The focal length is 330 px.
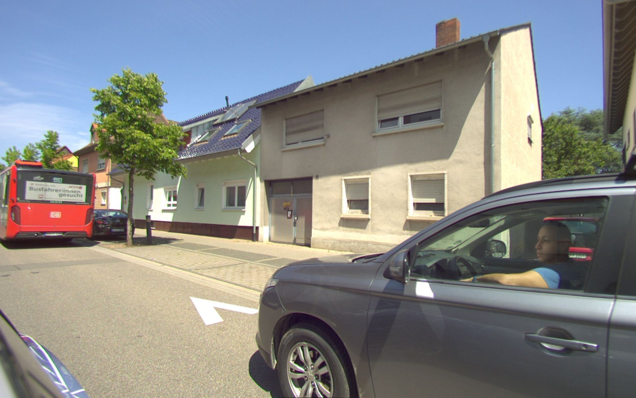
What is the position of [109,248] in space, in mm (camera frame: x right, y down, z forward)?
(-8058, 1941, 13085)

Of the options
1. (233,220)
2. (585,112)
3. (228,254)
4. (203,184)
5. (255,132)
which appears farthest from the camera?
(585,112)

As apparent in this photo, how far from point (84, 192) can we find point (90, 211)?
2.33 ft

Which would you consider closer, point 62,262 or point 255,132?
point 62,262

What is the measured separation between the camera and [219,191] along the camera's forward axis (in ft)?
56.0

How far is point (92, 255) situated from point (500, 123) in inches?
501

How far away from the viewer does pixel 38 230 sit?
443 inches

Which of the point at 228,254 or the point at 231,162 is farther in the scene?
the point at 231,162

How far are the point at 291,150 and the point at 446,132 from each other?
630 centimetres

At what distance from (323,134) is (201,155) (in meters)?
6.98

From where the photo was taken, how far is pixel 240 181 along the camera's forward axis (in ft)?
52.7

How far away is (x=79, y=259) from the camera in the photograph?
31.3 feet

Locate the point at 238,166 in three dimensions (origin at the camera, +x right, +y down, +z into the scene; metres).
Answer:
(-3.60, -1.48, 16.01)

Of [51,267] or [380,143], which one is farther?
[380,143]

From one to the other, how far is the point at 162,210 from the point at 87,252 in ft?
33.5

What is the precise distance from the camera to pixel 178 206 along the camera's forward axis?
20.0m

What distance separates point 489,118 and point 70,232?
14.2 meters

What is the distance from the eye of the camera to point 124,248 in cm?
1290

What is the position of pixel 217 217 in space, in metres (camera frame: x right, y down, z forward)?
(-4.96, 0.98, 17.11)

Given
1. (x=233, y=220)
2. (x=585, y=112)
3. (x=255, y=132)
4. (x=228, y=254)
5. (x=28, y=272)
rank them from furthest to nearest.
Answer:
(x=585, y=112), (x=233, y=220), (x=255, y=132), (x=228, y=254), (x=28, y=272)

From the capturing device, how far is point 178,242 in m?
14.8

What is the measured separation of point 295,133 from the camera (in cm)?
1376

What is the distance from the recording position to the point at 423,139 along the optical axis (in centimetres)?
1002
